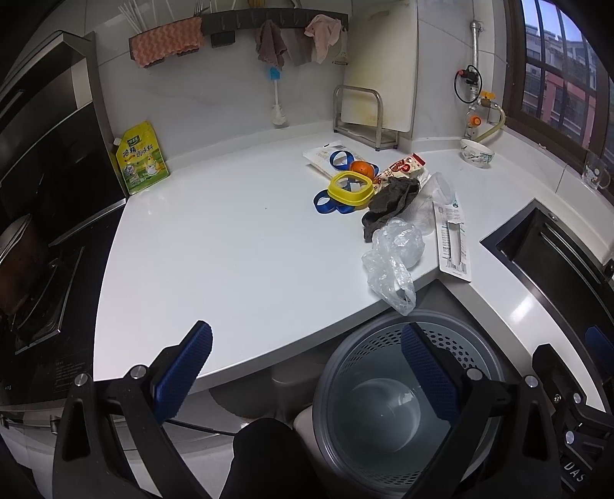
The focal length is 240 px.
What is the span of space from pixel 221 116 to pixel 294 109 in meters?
0.22

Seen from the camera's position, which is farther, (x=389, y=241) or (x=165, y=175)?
(x=165, y=175)

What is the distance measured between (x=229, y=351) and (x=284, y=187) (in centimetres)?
31.9

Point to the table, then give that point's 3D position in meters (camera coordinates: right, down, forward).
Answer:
(230, 246), at (-0.108, -0.016, 0.320)

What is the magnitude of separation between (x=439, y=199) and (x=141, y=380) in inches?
12.83

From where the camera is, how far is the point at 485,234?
317 mm

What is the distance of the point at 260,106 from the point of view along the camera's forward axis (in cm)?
56.2

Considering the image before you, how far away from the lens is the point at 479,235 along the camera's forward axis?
0.32m

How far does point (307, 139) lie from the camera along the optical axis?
646mm

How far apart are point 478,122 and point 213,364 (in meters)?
0.88

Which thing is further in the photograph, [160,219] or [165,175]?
[165,175]

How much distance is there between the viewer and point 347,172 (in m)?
0.38

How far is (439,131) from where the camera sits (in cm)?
57.0

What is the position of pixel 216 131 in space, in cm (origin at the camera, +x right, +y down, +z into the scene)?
(-25.3, -35.3, 55.6)

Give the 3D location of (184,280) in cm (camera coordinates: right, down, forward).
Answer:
(-16.1, 3.0, 27.9)

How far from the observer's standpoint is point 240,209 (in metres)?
0.39

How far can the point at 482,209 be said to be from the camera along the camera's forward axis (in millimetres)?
372

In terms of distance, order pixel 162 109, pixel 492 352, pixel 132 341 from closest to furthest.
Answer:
pixel 132 341 < pixel 492 352 < pixel 162 109
